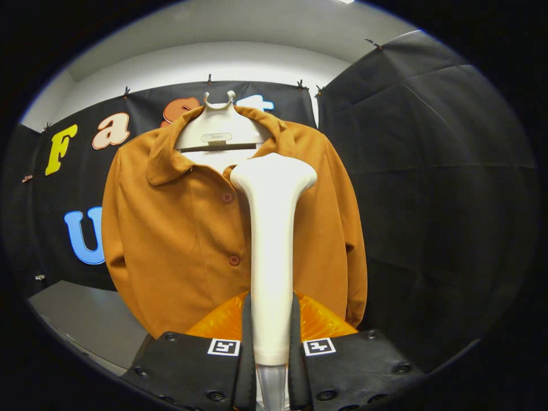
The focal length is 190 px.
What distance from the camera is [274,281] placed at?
0.372 ft

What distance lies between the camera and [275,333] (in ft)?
0.291

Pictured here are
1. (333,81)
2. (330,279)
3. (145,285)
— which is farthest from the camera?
(333,81)

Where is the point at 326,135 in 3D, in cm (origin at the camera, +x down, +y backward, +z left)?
(-46.2, -97.6, -30.2)

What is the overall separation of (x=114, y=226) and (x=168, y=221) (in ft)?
0.357

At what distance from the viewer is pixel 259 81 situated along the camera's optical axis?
91.5 cm

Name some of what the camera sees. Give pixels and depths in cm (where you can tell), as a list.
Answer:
- orange-brown shirt (177, 240): 23.0 cm
- black cloth wall (417, 171): 45.5 cm
- white hanger (218, 128)
- white garment steamer (272, 240): 12.8 cm

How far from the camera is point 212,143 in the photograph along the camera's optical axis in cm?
26.5

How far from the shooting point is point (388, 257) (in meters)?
0.563

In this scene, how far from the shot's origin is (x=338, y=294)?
262 mm

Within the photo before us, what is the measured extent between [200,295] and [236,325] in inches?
7.04

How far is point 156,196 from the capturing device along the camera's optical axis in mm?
232

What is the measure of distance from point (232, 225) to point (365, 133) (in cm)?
73.2

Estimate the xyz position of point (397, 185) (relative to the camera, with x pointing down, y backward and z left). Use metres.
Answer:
(-0.083, -0.542, -0.426)

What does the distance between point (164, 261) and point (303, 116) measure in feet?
3.678

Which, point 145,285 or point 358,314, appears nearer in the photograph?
point 145,285

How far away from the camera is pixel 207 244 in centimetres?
23.7

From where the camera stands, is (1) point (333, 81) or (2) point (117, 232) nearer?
(2) point (117, 232)
